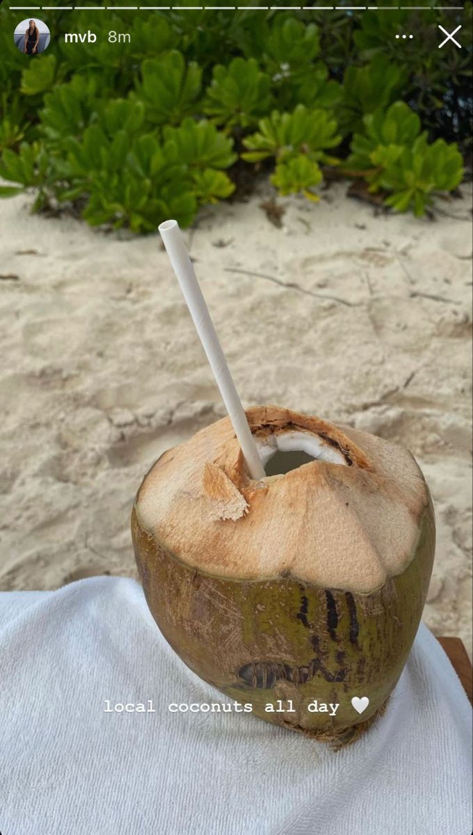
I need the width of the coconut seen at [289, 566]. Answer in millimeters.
Approximately 154 mm.
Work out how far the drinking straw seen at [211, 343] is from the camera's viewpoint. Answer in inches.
Approximately 24.0 in.
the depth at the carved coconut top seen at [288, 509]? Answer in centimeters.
Approximately 62.0 cm.
